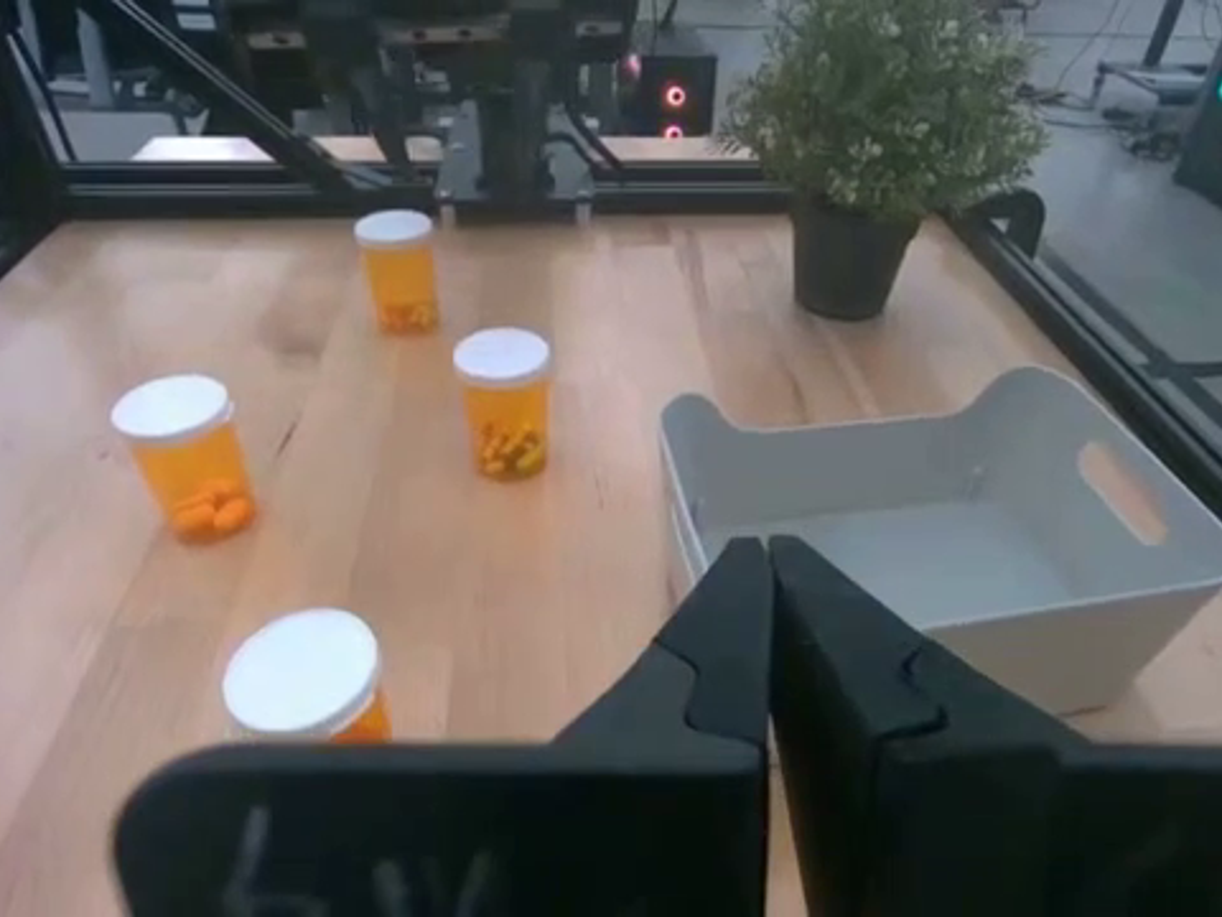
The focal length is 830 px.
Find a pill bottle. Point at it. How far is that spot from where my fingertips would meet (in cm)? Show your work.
Where the fingertips would meet: pixel (750, 599), depth: about 10.9 cm
Pill bottle: pixel (505, 355), depth: about 39.5 cm
Forward = object depth - fingertip depth = 39.5 - 10.9 = 28.6 cm
Right of the fingertips: about -9.0 cm
Down from the fingertips: about -6.8 cm
Total distance = sqrt(forward^2 + right^2 + down^2) = sqrt(28.6^2 + (-9.0)^2 + (-6.8)^2) = 30.7 cm
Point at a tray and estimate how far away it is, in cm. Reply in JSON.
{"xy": [950, 508], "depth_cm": 41.7}
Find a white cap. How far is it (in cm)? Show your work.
Position in the image: (301, 673)
Opposite edges: (225, 673), (378, 673)
Size in the image = 378 - 225 = 153 px
Actual size: about 4.7 cm
Depth = focal length * actual size / size in the image = 830 * 4.7 / 153 = 25.5 cm
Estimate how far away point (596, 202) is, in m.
0.678
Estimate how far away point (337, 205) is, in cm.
64.9
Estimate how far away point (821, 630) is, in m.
0.078
